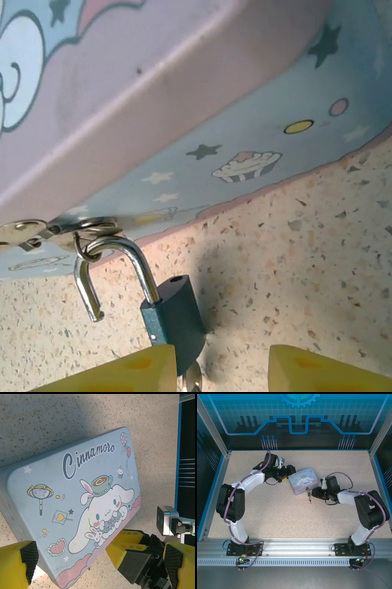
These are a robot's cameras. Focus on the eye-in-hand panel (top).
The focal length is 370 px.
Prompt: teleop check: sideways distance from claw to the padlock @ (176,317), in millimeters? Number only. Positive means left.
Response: 14

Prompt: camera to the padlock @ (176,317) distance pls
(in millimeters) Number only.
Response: 114

